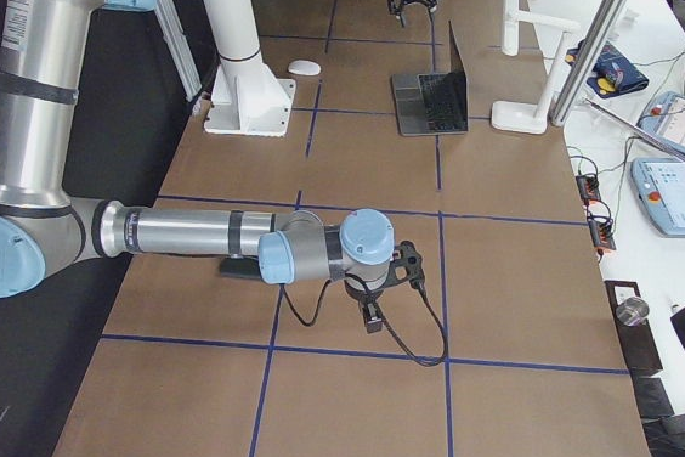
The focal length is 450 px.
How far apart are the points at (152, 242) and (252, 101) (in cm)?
77.5
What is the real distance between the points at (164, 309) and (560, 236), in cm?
102.8
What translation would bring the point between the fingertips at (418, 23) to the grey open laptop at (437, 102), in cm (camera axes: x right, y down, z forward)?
8.7, 19.1, 16.3
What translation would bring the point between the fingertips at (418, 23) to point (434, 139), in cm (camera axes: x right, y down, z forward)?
5.9, 33.0, 7.1
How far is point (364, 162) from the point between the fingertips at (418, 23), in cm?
44.0
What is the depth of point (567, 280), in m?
1.12
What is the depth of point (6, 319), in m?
0.86
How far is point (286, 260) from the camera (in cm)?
62.5
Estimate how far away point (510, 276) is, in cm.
112.7
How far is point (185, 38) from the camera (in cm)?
128.6
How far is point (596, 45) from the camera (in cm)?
119.6
